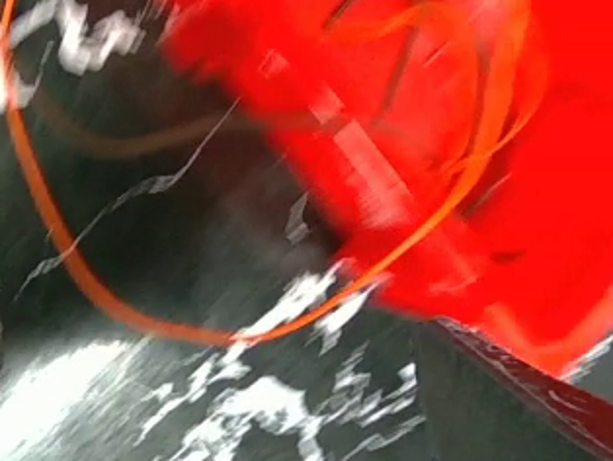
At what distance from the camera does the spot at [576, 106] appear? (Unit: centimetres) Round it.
About 28 centimetres.
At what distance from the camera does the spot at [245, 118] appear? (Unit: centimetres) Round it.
About 25 centimetres.
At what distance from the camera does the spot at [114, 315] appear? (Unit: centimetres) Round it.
About 23 centimetres.
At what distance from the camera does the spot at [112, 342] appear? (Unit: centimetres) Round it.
About 23 centimetres.
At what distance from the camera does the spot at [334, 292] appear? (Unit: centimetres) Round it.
About 26 centimetres.
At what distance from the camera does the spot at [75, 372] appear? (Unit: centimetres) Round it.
About 23 centimetres.
